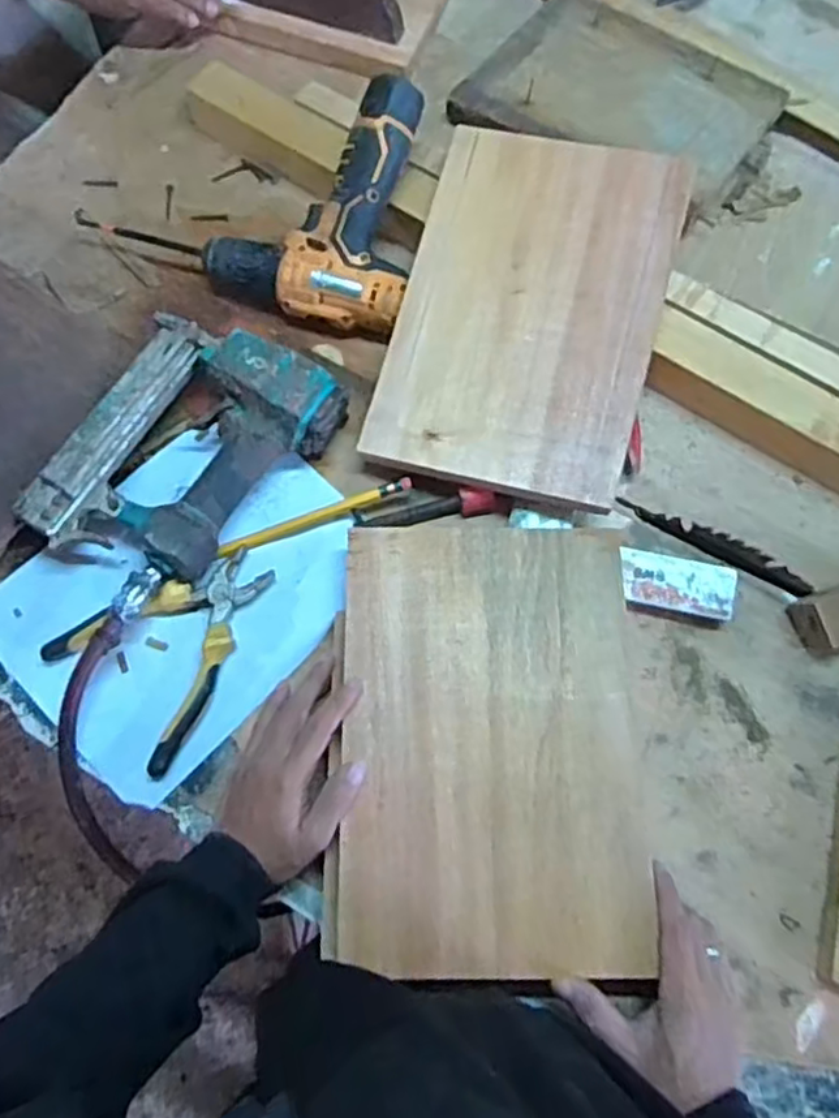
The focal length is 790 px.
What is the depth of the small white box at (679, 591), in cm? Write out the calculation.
Edges: (621, 575), (736, 599)
Actual size across the line of sight: about 9.1 cm
Size in pixels = sqrt((736 - 621)^2 + (599 - 575)^2) = 117 px
Depth = focal length * actual size / size in pixels = 790 * 9.1 / 117 = 61.4 cm
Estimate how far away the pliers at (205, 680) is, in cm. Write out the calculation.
Edges: (245, 549), (149, 779)
Actual size across the line of sight: about 18.7 cm
Size in pixels = sqrt((245 - 149)^2 + (779 - 549)^2) = 249 px
Depth = focal length * actual size / size in pixels = 790 * 18.7 / 249 = 59.3 cm
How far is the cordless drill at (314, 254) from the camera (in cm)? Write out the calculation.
Edges: (75, 213), (383, 213)
Actual size across the line of sight: about 26.3 cm
Size in pixels = 383 - 75 = 308 px
Depth = focal length * actual size / size in pixels = 790 * 26.3 / 308 = 67.5 cm
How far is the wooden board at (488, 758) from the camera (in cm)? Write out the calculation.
Edges: (488, 523), (488, 980)
Actual size across the line of sight: about 31.7 cm
Size in pixels = 980 - 523 = 457 px
Depth = focal length * actual size / size in pixels = 790 * 31.7 / 457 = 54.8 cm
